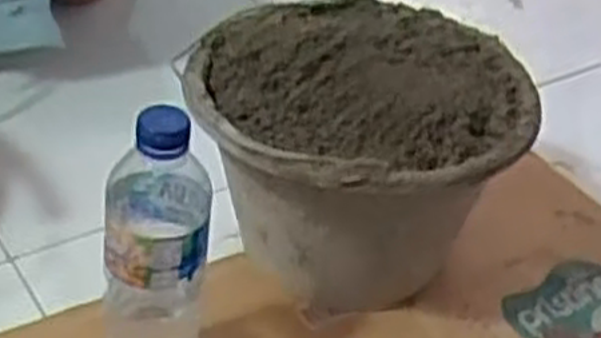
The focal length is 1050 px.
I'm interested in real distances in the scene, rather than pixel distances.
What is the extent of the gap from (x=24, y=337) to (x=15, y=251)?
0.340 feet

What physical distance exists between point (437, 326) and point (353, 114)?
189 mm

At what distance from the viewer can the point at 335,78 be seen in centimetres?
74.9

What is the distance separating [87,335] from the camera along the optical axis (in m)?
0.768

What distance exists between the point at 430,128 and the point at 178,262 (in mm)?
206

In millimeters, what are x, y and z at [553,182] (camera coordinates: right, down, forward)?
(229, 11, 960)

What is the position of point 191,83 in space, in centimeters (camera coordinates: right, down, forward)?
(-8.0, -6.3, 76.4)

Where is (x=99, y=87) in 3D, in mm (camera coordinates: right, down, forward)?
(-194, -78, 998)

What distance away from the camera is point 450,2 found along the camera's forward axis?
128.7 cm

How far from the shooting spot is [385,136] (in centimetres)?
71.1

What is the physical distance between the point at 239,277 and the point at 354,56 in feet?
0.644

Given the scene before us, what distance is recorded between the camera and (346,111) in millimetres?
725

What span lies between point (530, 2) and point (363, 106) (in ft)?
1.926

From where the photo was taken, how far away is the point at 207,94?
2.453 feet

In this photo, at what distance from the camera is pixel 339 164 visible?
0.682 metres

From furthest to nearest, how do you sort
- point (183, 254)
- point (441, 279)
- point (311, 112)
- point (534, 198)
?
point (534, 198), point (441, 279), point (311, 112), point (183, 254)

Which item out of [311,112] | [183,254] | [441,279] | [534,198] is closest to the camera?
[183,254]

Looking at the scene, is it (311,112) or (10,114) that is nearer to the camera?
(311,112)

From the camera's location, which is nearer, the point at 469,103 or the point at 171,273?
the point at 171,273

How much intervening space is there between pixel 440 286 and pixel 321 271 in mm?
107

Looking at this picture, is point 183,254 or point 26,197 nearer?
point 183,254

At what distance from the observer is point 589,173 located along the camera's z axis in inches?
38.94

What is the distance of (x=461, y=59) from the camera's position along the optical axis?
0.793 metres
